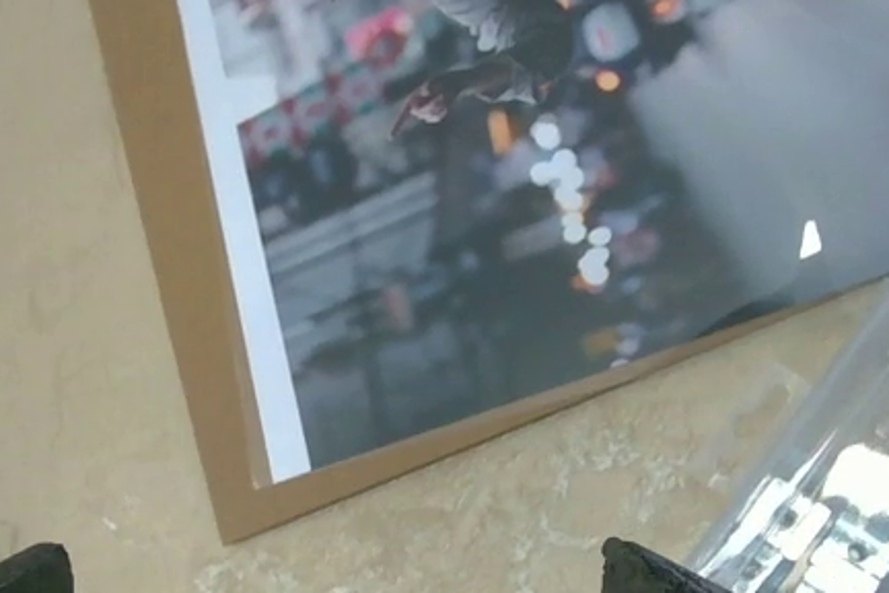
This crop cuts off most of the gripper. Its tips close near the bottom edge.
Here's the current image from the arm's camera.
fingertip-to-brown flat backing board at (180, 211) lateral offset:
left by 72 millimetres
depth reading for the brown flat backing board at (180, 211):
409 millimetres
